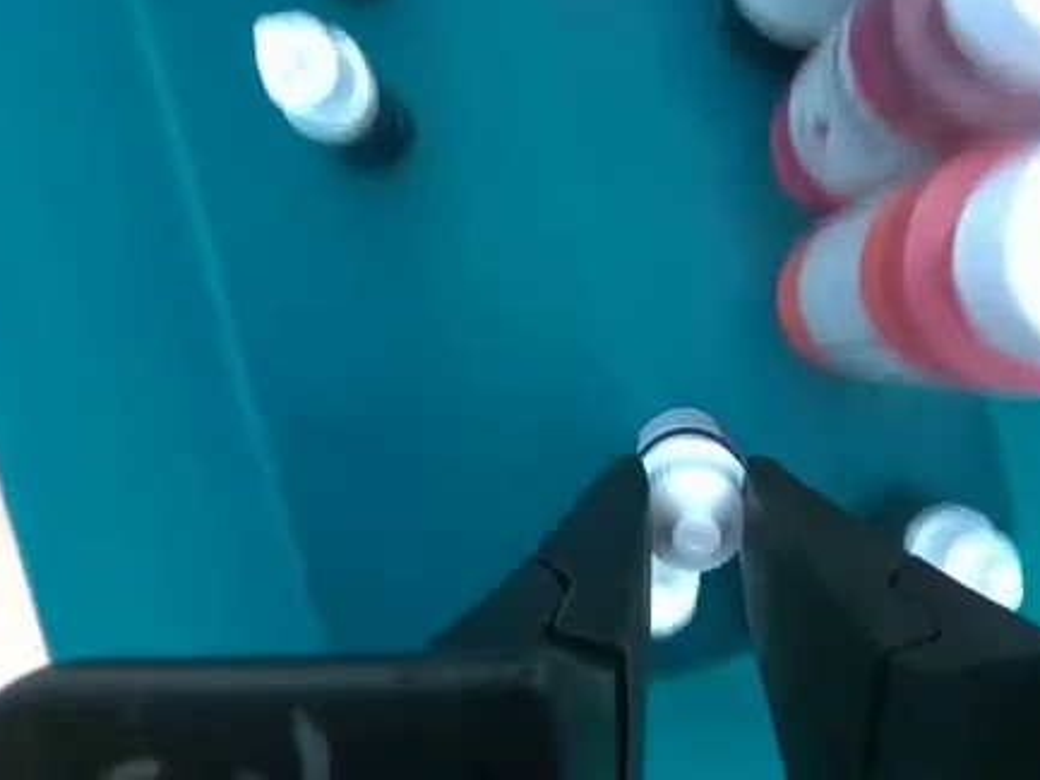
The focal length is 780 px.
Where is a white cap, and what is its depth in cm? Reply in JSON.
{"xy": [313, 68], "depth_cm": 13.9}
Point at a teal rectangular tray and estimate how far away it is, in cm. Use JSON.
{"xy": [323, 363], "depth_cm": 18.2}
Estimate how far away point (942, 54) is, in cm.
10.2
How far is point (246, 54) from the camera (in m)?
0.18
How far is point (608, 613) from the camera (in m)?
0.06
